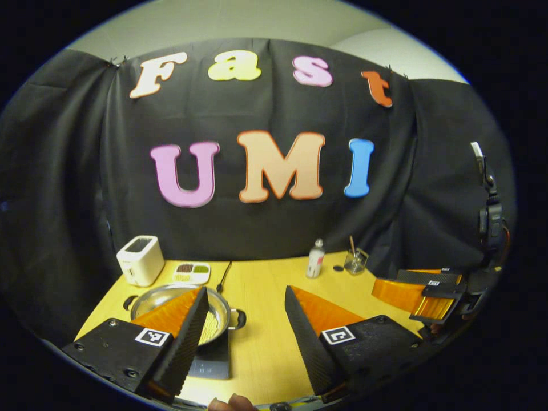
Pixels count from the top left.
Looking at this photo, what's the depth of the steel pot at <219, 316>? Reply in plain English. -> Roughly 38.2cm from the viewpoint.
Say the depth of the white toaster at <140, 259>. Reply in plain English. -> It's 48.8cm away.
How far from the point at <183, 257> is the point at <240, 341>? Reply in plain English. -> Somewhere around 54.1cm.
